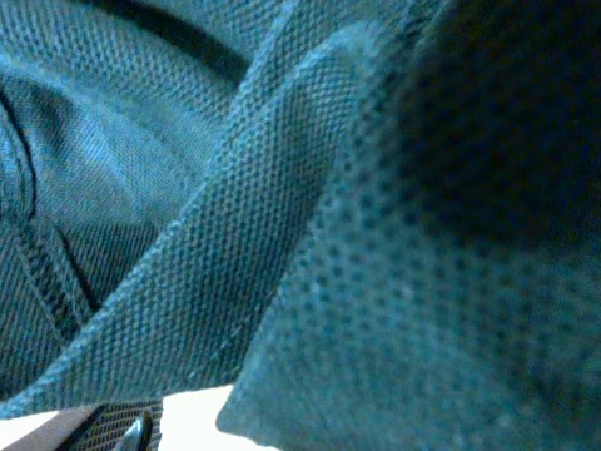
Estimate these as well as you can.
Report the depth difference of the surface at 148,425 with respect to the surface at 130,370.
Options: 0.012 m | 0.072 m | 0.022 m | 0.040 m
0.022 m
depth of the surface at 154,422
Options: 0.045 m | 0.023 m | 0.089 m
0.089 m
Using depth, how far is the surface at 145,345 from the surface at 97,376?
0.008 m.
